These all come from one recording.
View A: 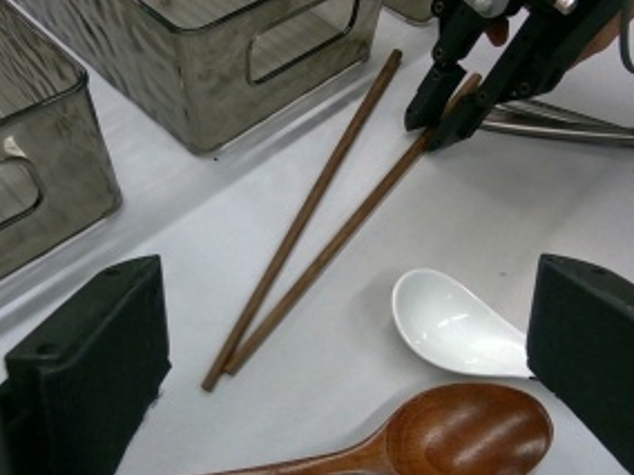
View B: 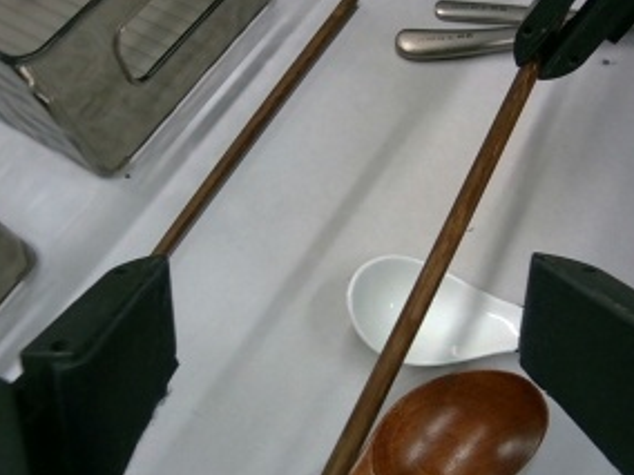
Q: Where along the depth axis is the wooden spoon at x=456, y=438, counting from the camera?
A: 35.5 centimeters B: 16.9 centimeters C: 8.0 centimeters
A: B
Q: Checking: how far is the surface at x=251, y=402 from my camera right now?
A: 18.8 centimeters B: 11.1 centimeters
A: A
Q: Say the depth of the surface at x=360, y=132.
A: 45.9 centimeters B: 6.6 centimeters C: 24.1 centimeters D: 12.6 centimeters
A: C
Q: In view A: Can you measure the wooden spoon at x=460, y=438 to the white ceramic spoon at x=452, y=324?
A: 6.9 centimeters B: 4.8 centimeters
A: B
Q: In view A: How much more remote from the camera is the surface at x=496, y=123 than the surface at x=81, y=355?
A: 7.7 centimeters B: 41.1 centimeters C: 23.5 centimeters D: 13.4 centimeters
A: C
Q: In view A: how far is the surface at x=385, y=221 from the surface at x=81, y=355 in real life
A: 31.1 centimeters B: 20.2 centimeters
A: B
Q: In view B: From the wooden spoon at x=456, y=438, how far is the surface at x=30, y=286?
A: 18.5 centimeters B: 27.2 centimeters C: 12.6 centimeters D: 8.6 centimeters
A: A
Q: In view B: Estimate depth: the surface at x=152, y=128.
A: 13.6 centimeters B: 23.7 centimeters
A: B
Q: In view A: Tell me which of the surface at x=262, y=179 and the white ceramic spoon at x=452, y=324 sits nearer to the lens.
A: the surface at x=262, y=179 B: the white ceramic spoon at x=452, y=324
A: B
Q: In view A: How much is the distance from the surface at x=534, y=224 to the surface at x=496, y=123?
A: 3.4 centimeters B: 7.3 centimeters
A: B
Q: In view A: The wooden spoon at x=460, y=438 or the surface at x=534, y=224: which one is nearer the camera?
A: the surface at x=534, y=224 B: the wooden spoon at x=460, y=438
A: B
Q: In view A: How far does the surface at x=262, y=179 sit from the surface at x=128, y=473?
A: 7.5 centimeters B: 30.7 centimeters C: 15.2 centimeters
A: C
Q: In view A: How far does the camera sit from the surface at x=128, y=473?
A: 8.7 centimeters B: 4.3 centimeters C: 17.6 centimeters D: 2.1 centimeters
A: C
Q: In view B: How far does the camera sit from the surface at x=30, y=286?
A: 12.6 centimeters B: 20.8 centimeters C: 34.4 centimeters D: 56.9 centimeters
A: B
